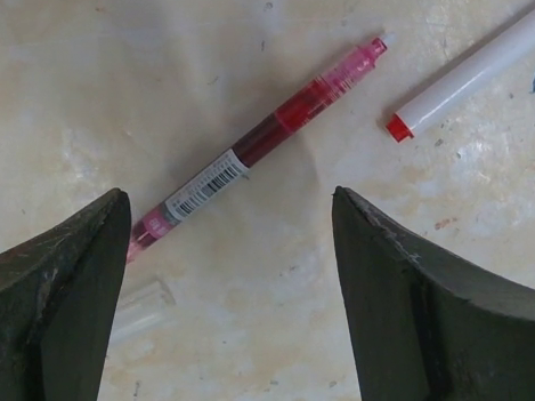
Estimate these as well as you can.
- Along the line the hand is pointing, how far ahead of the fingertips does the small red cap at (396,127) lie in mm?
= 21
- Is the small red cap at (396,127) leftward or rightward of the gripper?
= right
